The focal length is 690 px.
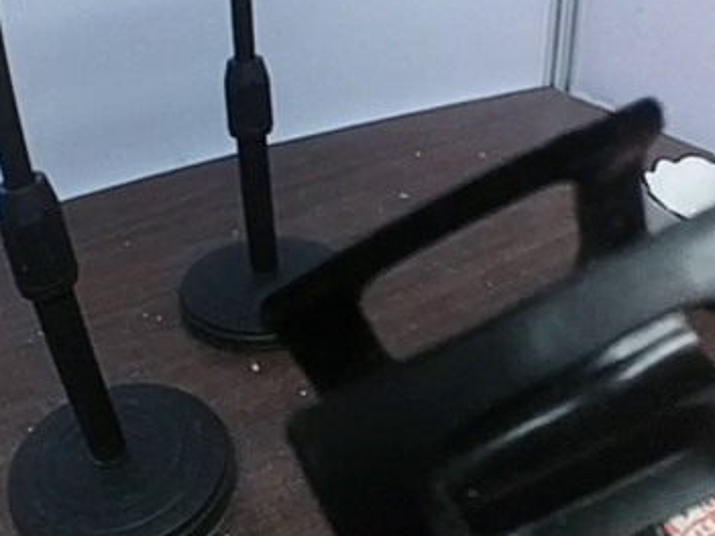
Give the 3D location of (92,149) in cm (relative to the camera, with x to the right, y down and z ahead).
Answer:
(-23.9, -10.5, 58.2)

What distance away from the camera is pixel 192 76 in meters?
0.60

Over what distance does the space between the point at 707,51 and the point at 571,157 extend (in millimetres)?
731

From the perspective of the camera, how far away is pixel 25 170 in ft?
0.70

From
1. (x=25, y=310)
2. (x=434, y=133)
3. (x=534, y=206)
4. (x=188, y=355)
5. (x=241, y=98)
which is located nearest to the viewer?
(x=241, y=98)

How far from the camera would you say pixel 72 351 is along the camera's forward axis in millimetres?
250

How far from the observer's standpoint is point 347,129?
66.8 centimetres

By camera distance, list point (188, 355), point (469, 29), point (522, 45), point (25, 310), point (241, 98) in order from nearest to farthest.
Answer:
point (241, 98) < point (188, 355) < point (25, 310) < point (469, 29) < point (522, 45)

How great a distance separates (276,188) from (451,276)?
18.6 cm

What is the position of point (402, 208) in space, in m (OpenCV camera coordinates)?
(0.034, -0.045, 0.524)

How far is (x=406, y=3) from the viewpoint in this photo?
0.69m

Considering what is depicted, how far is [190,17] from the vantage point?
0.58 metres

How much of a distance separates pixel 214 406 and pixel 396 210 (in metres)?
0.24

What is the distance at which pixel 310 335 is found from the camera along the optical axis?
6.3 centimetres

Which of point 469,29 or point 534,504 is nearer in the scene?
point 534,504

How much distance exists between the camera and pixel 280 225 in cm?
50.4

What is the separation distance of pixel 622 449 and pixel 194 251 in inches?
17.39

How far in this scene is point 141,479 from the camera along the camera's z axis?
27.6cm

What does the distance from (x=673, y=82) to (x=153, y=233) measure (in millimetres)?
582

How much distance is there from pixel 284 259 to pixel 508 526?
0.38 m

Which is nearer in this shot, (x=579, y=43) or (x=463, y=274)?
(x=463, y=274)

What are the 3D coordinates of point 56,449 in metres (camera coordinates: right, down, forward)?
(-0.140, 0.083, 0.289)

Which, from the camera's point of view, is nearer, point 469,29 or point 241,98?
point 241,98
